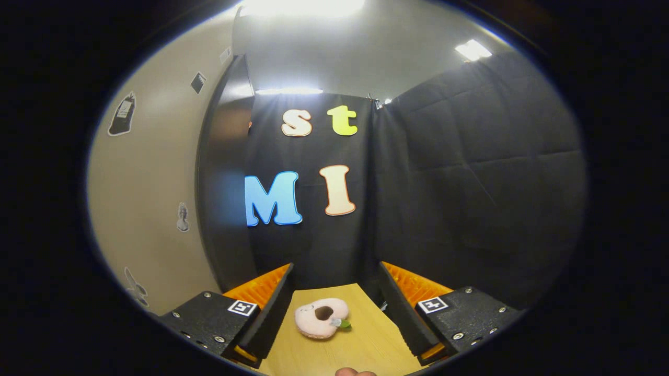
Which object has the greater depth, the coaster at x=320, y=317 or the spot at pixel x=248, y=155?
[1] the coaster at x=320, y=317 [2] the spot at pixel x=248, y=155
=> 2
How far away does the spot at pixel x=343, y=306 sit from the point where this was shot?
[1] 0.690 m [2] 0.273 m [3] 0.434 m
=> 3
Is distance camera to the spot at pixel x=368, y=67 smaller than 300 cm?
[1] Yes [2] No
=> 1
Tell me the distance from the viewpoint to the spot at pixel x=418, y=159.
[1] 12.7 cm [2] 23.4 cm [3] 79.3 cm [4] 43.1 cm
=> 3
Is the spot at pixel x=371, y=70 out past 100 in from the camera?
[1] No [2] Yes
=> 1
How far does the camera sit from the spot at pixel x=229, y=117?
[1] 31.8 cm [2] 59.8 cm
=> 1
